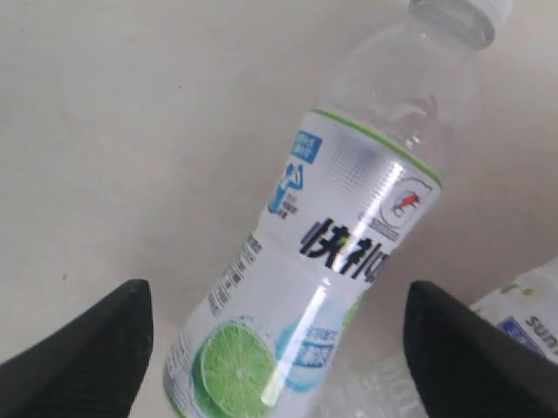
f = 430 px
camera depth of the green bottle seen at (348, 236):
0.176m
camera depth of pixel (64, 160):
0.294m
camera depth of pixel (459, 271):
0.222m
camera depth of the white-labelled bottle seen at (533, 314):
0.164m
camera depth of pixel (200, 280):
0.259m
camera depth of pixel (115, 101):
0.289m
